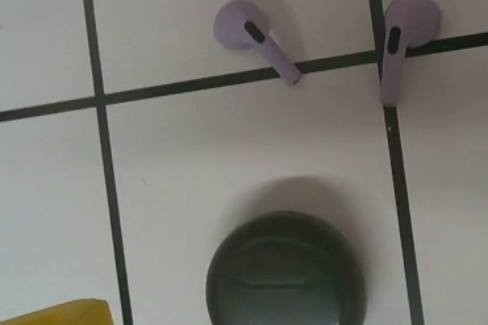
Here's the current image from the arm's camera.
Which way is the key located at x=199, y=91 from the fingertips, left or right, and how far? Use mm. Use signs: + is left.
Not found.

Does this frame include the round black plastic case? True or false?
True.

